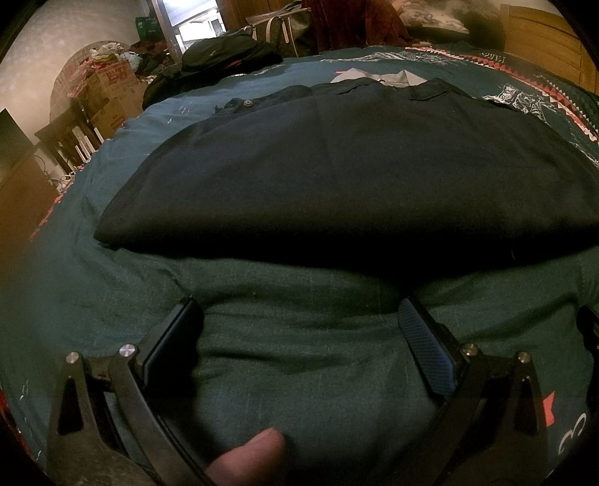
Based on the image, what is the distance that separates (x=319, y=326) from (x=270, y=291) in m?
0.025

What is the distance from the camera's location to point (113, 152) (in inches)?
12.58

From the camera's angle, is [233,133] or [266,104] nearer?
[233,133]

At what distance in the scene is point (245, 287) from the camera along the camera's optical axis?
9.8 cm

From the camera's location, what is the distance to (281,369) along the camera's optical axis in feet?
0.276

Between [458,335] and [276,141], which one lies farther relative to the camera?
[276,141]

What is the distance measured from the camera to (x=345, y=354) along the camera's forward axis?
0.271 feet

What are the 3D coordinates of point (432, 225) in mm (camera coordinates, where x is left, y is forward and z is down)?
(-52, 78, -5)

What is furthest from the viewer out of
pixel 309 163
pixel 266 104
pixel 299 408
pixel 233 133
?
pixel 266 104

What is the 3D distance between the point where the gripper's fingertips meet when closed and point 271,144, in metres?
0.099

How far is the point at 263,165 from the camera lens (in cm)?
12.6

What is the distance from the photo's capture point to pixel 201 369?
84 millimetres

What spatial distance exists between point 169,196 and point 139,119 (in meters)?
0.502

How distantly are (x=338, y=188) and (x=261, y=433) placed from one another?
0.348ft

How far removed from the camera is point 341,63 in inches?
18.71

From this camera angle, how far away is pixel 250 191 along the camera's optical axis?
0.360 feet

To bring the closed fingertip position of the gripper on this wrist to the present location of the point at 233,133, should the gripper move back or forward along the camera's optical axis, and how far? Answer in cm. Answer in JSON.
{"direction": "forward", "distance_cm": 4.0}

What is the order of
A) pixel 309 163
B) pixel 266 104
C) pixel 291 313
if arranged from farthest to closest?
pixel 266 104 → pixel 309 163 → pixel 291 313

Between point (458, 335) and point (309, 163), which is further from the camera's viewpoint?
point (309, 163)

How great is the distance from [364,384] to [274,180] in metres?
0.102

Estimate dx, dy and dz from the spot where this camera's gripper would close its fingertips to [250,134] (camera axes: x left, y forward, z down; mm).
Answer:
(34, 29, -115)

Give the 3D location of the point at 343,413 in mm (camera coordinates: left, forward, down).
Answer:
(-18, 68, 66)

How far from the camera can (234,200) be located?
0.353ft

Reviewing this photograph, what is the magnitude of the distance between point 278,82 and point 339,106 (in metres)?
0.324

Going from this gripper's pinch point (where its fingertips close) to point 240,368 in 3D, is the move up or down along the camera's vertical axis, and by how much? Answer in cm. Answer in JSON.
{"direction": "down", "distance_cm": 2.0}

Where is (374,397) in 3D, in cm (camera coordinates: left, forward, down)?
(-3.0, 7.0, 6.0)

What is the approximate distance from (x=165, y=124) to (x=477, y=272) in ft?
1.592
